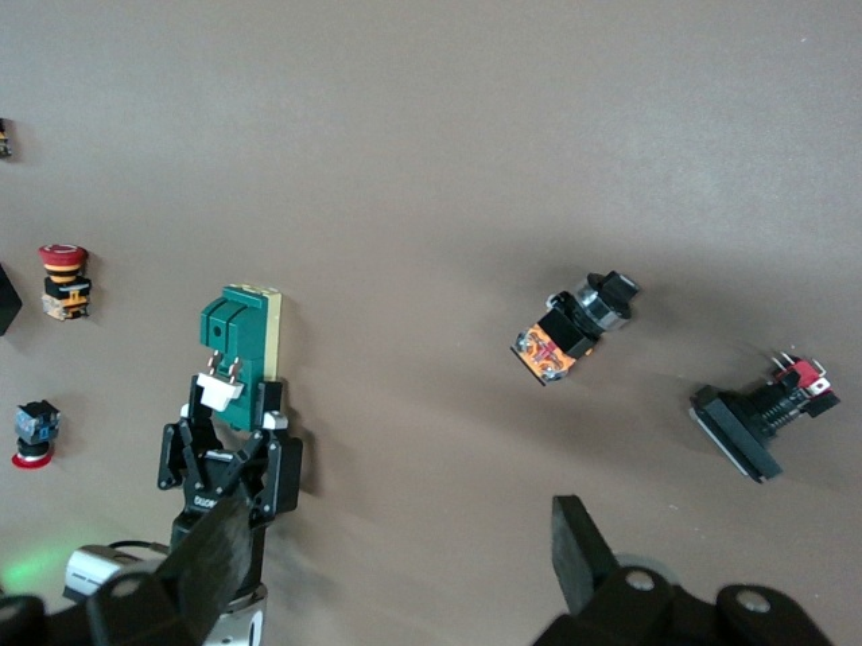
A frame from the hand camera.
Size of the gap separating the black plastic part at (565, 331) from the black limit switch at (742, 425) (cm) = 6.0
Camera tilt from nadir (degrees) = 29
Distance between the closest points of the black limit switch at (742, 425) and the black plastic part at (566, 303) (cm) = 6.0
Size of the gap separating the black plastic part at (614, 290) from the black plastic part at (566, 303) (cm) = 1.2
